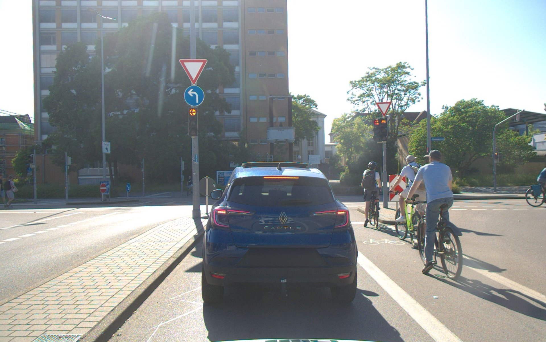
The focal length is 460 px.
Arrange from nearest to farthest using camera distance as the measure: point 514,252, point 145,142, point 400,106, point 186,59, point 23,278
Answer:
point 23,278
point 514,252
point 186,59
point 145,142
point 400,106

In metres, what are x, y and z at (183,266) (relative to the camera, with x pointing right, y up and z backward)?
(-1.51, -1.49, -7.34)

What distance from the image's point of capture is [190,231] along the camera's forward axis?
1056 cm

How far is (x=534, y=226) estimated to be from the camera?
12.5m

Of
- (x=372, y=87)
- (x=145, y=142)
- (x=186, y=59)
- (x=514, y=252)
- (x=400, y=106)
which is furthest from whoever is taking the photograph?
(x=372, y=87)

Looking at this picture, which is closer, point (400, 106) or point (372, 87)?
point (400, 106)

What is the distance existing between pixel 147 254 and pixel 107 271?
130cm

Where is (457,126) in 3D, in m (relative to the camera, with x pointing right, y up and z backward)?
(16.70, 3.64, -42.46)

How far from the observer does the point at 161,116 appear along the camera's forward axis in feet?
175

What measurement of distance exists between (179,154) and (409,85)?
121 feet

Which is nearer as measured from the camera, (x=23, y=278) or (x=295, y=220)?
(x=295, y=220)

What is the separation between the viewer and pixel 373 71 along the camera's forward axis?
67045mm

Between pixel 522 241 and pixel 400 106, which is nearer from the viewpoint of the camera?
pixel 522 241

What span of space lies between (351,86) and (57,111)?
4178cm

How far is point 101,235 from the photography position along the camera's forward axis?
11202 mm

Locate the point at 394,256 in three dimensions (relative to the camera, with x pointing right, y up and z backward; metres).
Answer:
(2.10, -1.51, -8.23)

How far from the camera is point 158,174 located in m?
51.6

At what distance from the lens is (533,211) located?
1556 cm

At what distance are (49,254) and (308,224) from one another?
6.20 meters

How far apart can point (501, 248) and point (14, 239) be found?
11.1 m

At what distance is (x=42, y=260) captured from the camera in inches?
318

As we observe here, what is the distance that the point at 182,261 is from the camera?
7691 mm

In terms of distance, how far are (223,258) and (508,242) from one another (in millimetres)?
7515
